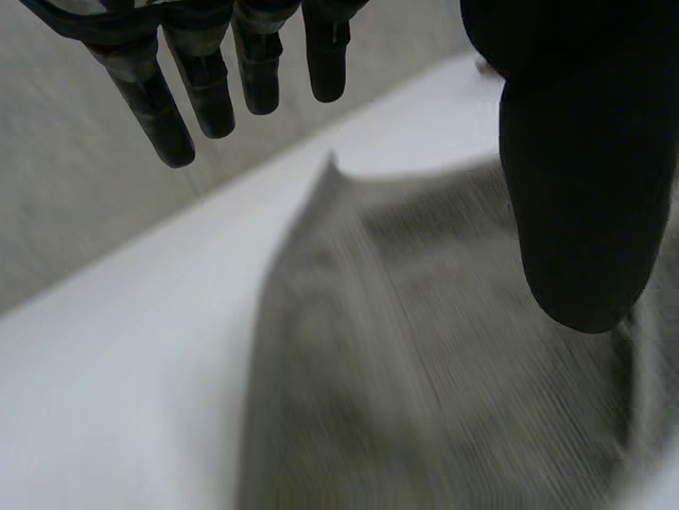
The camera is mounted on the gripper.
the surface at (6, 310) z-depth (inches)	21.1
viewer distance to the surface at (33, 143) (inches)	20.3
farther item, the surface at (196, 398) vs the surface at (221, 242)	surface at (221, 242)
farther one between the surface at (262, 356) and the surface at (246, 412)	surface at (262, 356)
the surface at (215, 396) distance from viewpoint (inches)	10.2
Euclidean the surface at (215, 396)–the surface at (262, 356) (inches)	1.5
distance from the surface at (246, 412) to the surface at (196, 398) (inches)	1.8
